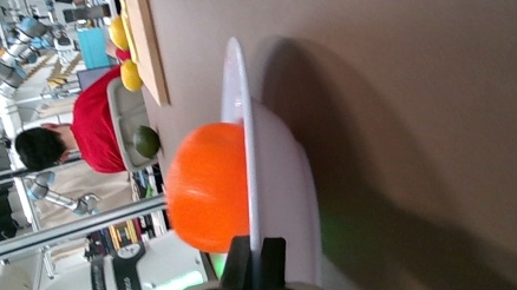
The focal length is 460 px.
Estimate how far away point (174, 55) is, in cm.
61.1
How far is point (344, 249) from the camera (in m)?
0.23
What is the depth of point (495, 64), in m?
0.12
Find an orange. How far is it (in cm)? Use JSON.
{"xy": [207, 177], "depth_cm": 22.2}
